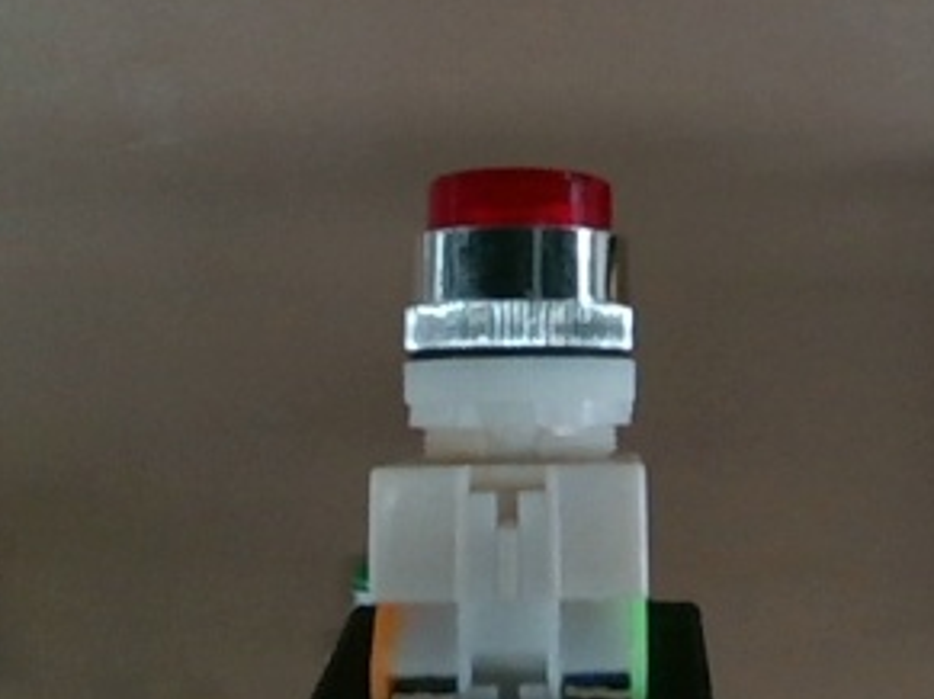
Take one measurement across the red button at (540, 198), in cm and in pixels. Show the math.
Physical size: about 2.2 cm
Edge pixels: (431, 198), (611, 198)
Size in pixels = 611 - 431 = 180 px
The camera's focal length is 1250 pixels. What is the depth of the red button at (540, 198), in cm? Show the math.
Distance = focal length * physical size / size in pixels = 1250 * 2.2 / 180 = 15.3 cm
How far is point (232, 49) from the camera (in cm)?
44.3
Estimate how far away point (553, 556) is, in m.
0.139
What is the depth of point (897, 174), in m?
0.417
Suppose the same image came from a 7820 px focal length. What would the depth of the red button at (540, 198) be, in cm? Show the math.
Distance = focal length * physical size / size in pixels = 7820 * 2.2 / 180 = 95.6 cm
